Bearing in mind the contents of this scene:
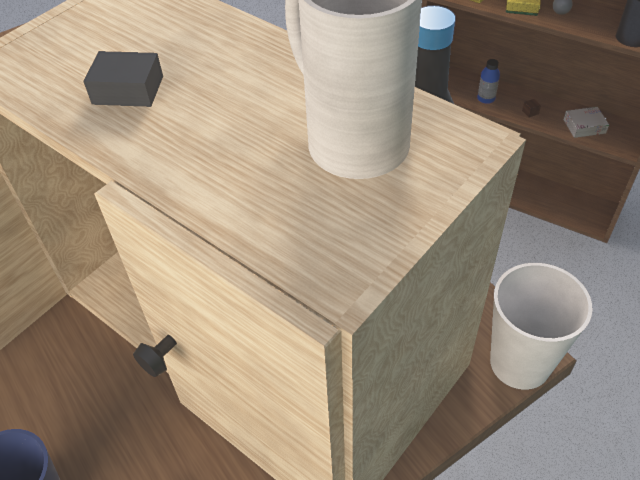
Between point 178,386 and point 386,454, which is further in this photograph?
point 178,386

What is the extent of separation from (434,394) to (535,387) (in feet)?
0.36

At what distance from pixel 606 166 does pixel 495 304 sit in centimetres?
153.1

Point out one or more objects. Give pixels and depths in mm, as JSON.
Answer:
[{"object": "block", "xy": [124, 78], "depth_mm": 470}]

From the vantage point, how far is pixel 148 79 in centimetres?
47.3

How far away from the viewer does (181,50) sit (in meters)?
0.52

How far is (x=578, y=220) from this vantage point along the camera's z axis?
1.98 metres

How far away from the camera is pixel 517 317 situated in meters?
0.65

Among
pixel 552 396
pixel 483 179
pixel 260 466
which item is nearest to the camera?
pixel 483 179

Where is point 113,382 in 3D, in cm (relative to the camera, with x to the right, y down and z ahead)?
(-19.6, 13.6, 66.5)

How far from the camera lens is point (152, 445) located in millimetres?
623

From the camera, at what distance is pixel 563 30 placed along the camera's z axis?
1572mm

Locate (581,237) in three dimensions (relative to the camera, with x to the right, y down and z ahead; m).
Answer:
(0.730, -0.007, 1.952)

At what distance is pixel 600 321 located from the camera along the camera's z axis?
177.4cm

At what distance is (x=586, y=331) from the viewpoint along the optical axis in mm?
1757

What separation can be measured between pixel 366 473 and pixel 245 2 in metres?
2.54

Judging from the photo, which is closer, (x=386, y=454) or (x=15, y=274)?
(x=386, y=454)

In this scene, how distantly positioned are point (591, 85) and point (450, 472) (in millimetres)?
1029
